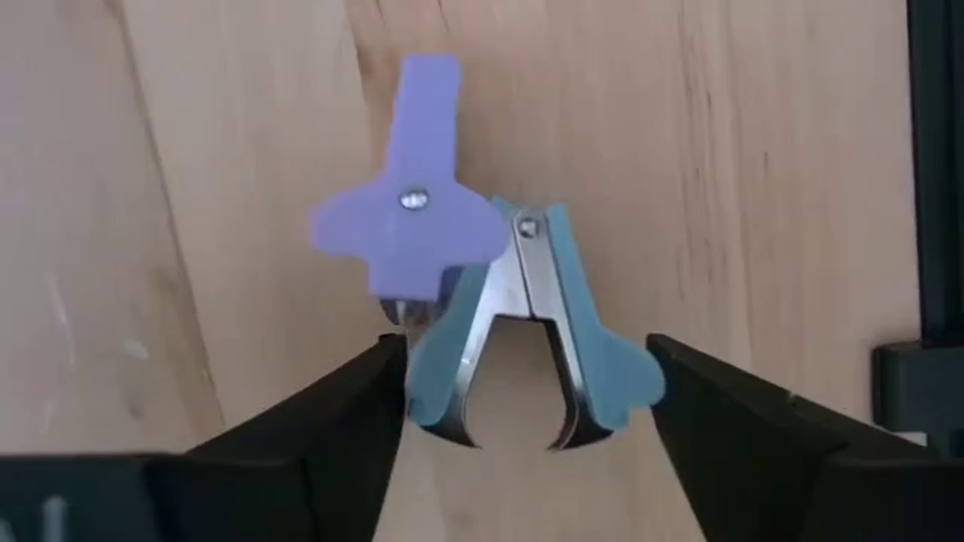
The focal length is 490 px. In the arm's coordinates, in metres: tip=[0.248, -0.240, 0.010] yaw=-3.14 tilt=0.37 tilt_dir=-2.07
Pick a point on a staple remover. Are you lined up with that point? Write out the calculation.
Staple remover: pixel (606, 365)
Where the gripper would land: (514, 348)
Offset right in the picture ≈ 0.012 m
Offset up in the picture ≈ 0.001 m
Picture right, in the arm's axes = (cos(yaw), sin(yaw)) = (cos(-3.14), sin(-3.14)) = (-1.000, -0.002)
Picture up, in the arm's axes = (-sin(yaw), cos(yaw)) = (0.002, -1.000)
Move = offset right · picture right + offset up · picture up = 0.012 · (-1.000, -0.002) + 0.001 · (0.002, -1.000) = (-0.012, -0.001) m
New position = tip + move = (0.248, -0.240) + (-0.012, -0.001) = (0.236, -0.241) m
Distance to move = √((-0.012)² + (-0.001)²) = 0.012 m
Lined up (within 0.02 m)? 0.012 < 0.02, so yes
